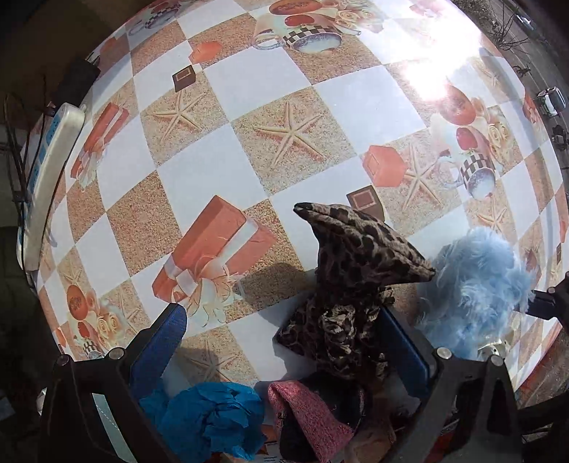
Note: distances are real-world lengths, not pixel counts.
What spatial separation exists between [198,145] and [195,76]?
68 millimetres

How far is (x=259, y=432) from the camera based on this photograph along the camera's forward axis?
0.112 metres

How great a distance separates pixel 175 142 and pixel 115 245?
100mm

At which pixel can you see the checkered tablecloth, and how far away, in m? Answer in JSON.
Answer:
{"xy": [231, 157], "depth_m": 0.142}

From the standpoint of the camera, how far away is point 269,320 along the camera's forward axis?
0.468ft

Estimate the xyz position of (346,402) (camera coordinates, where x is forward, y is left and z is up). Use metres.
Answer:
(0.108, -0.040, -0.108)

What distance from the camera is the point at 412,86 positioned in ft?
0.427

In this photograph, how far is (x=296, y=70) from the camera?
137 mm

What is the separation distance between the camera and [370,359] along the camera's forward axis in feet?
0.341

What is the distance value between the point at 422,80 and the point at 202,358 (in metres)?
0.290

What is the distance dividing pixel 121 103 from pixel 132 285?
0.174 meters

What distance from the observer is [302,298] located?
14.1 cm

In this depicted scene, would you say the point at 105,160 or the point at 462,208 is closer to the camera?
the point at 462,208

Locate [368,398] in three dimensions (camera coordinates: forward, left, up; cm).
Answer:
(11.4, -5.9, -11.4)

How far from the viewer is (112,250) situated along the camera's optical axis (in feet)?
0.498

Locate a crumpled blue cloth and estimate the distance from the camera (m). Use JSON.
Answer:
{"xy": [209, 419], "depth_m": 0.110}

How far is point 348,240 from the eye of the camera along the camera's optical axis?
3.28 inches

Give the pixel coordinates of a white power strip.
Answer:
(49, 168)

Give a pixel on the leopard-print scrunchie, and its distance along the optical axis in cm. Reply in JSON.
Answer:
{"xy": [355, 284], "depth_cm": 9.5}
